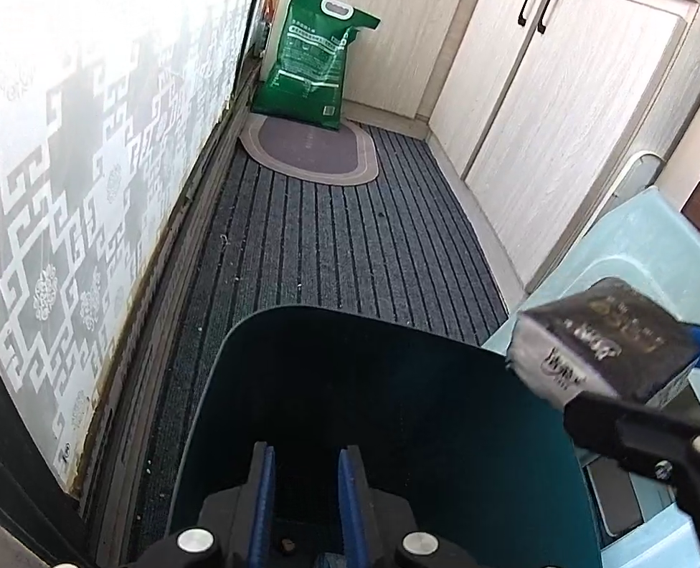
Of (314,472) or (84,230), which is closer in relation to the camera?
(84,230)

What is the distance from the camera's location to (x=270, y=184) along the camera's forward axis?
0.923 meters

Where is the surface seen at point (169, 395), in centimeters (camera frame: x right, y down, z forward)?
(-21.6, 13.0, 48.6)

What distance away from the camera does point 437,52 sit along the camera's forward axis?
1.278m

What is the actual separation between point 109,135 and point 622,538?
1.316ft

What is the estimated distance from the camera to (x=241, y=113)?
3.385 ft

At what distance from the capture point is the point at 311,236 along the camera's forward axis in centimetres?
82.0

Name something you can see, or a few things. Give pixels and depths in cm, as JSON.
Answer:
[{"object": "striped grey mat", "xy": [332, 245], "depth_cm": 82.4}, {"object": "green sack", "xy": [314, 59], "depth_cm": 117.1}, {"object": "dark teal trash bin", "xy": [382, 374], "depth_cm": 28.7}, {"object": "pale blue plastic chair", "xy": [648, 259], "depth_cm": 25.0}]

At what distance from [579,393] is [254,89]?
51.71 inches

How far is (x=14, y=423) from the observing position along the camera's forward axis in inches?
5.68

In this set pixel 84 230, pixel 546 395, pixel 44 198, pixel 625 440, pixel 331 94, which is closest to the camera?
pixel 625 440

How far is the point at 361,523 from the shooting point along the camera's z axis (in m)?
0.081

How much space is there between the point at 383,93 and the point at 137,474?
1348mm

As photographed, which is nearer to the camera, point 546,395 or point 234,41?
point 546,395

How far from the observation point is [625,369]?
0.114 meters

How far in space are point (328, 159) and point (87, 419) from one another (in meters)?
0.945

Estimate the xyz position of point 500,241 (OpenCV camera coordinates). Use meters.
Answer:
(0.326, -0.098, 0.920)

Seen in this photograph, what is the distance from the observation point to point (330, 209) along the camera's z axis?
0.920 metres
